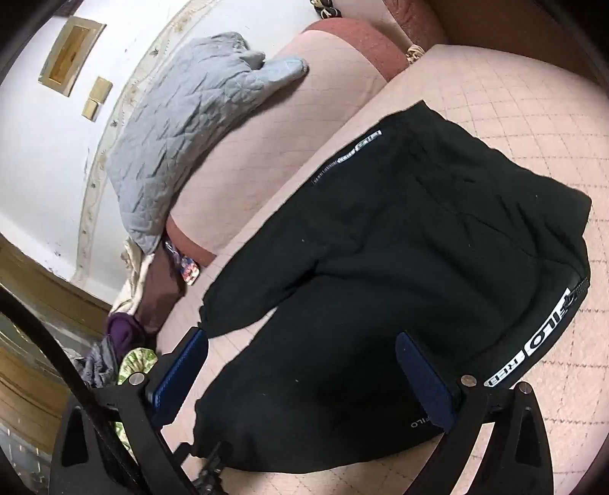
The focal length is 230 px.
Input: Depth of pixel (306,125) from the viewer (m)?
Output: 0.454
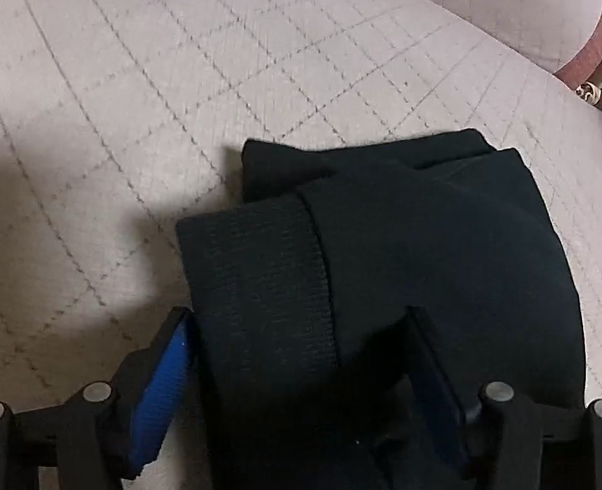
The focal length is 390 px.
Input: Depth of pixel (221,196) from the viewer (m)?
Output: 0.163
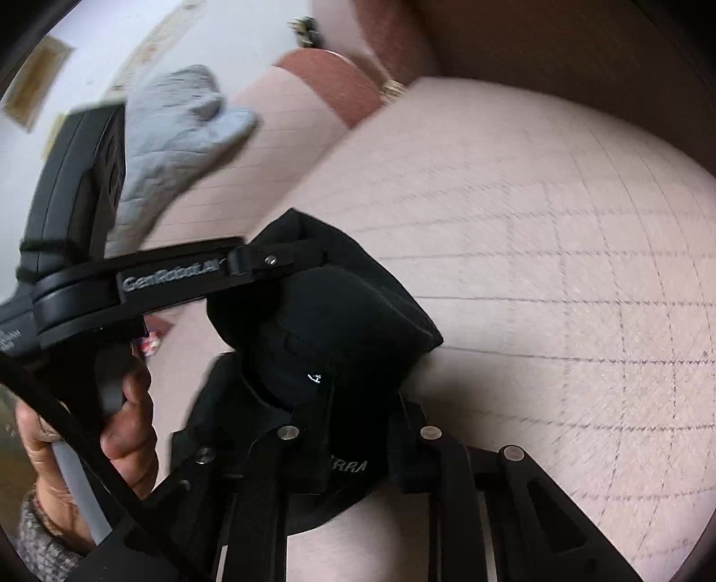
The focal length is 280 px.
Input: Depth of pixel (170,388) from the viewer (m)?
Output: 0.431
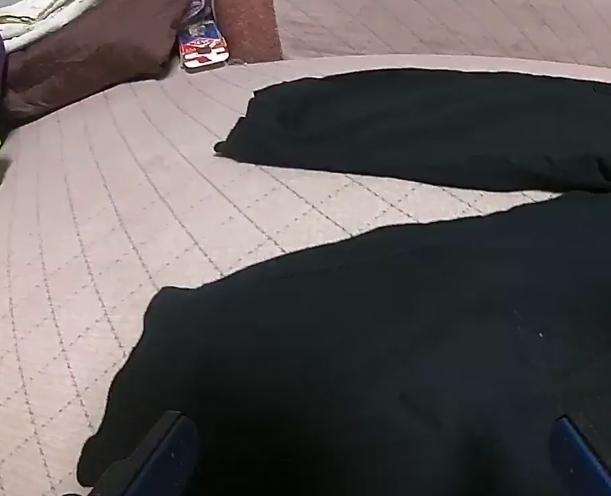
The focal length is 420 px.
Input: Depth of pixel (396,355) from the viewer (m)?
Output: 0.158
